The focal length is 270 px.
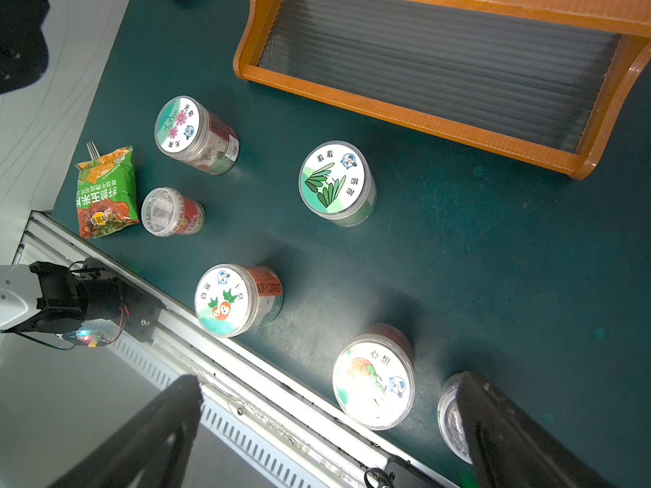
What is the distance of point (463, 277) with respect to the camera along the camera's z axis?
34.4 cm

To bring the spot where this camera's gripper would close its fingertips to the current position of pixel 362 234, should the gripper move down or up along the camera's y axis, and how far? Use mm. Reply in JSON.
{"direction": "up", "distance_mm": 62}

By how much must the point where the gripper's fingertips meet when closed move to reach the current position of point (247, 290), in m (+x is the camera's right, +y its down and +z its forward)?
(-0.094, 0.004, 0.234)

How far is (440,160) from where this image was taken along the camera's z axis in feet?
1.196

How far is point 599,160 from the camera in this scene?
1.029 ft

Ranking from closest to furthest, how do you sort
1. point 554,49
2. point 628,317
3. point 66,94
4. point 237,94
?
point 628,317, point 554,49, point 237,94, point 66,94

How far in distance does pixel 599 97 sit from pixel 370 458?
1.607ft

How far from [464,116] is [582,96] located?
0.420 feet

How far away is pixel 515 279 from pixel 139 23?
81.6cm

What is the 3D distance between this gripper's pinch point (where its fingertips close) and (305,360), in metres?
0.316

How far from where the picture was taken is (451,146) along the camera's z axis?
0.362 metres

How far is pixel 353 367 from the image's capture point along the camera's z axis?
0.936 feet

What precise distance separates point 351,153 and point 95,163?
20.40 inches

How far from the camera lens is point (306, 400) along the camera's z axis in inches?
15.44

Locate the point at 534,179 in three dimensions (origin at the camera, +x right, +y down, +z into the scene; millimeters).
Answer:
(254, -73, 331)

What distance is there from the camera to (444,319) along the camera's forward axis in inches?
13.64

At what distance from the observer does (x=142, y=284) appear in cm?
49.2

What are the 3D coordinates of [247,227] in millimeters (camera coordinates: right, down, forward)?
(-126, -26, 441)

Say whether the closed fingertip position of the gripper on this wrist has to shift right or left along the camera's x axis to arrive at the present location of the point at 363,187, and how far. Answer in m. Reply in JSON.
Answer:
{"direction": "right", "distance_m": 0.042}

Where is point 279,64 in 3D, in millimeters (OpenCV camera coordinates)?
(-77, -279, 449)

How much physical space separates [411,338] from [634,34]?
32.1 cm

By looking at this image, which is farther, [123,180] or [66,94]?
[66,94]

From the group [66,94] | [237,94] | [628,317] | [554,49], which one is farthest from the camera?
[66,94]

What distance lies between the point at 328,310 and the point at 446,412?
17.6 centimetres

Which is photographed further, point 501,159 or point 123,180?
point 123,180

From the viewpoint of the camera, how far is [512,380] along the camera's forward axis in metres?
0.320
